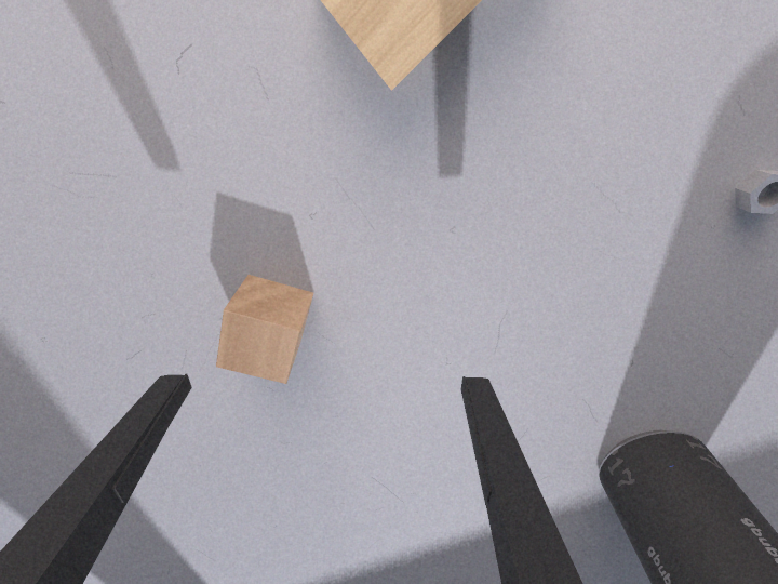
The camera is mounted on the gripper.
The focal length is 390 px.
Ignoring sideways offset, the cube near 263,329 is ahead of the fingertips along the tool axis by 1.9 centimetres.
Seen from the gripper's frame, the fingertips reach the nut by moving 13.9 centimetres right, 4.9 centimetres up and 3.8 centimetres forward.
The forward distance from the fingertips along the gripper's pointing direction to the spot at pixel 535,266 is 4.4 centimetres.
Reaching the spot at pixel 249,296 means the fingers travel 3.1 centimetres left, 1.2 centimetres up and 3.0 centimetres forward.
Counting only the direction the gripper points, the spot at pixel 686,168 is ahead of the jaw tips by 4.5 centimetres.
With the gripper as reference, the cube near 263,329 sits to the left.
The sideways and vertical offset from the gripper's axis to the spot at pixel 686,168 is 11.9 centimetres right and 5.4 centimetres up.
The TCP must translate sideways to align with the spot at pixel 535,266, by 7.6 centimetres right.
